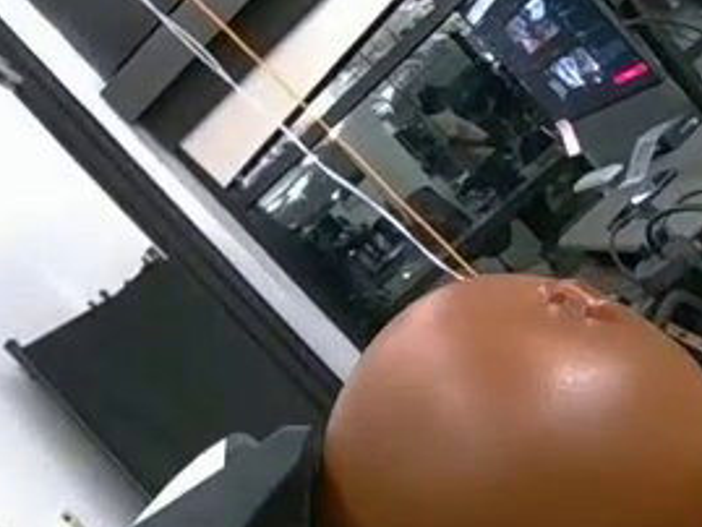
Q: Could you figure out which of the point at column 63, row 178 and the brown round produce near column 525, row 502 is farther away?
A: the point at column 63, row 178
Q: From the camera, how far is the point at column 351, row 152 (cm)? Roughly is fine.
A: 364 centimeters
Q: ok so the point at column 105, row 272 and the point at column 507, row 520, which one is further away from the camera in this shot
A: the point at column 105, row 272
Q: Along the viewing direction, how far away is the point at column 491, row 423 (cm)? Roughly is fine.
A: 9 centimeters
Q: Could you estimate how far the point at column 324, row 259 is from the camera (cm)? Roughly is fine.
A: 380 centimeters
Q: Depth estimate for the point at column 408, row 37, please. (in cm) Roughly is fine.
A: 350 centimeters
Q: Measure the brown round produce near column 525, row 502 to the point at column 491, row 423, straight line. (in cm) Roughly is fine.
A: 1 centimeter
